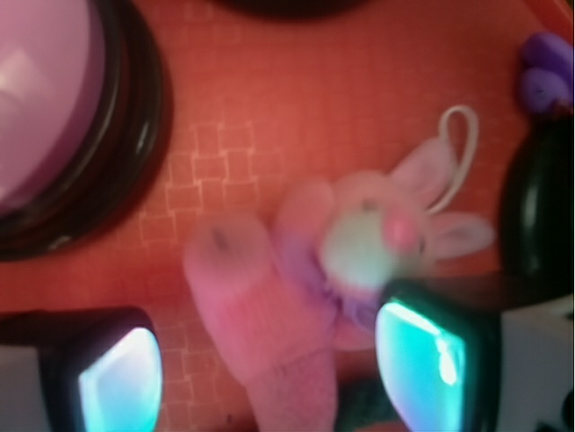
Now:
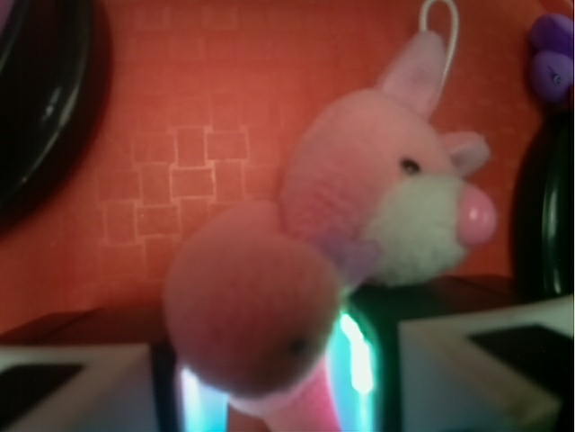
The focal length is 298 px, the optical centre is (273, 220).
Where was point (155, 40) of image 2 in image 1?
[208, 80]
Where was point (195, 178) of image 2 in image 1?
[243, 189]
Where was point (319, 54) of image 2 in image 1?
[337, 86]
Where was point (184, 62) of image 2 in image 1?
[231, 98]
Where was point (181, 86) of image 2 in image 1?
[230, 118]
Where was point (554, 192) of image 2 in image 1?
[534, 189]
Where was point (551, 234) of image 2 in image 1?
[529, 224]
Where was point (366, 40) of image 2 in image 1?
[375, 70]
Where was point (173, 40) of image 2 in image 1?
[222, 81]
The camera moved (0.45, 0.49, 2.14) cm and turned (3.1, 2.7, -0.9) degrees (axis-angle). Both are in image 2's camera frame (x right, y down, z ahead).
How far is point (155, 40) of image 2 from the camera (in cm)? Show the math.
Same point in image 1: (208, 80)
Lens distortion: too large to triangulate
Depth by eye ≈ 6.6 cm
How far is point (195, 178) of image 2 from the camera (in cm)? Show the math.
Same point in image 1: (243, 189)
Lens distortion: small
With the camera's turn undone = (243, 189) rotated by (-3.1, -2.7, 0.9) degrees = (229, 205)
Disparity in x = 229 − 195 = 34 px
Pixels from centre = 229 − 273 = -44 px
Depth = (focal length × move right − pixels from centre × move ahead) / disparity = (298 × 0.45 − (-44) × 2.14) / 34 = (134.1 − (-94.16)) / 34 = 228.26 / 34 = 6.7 cm
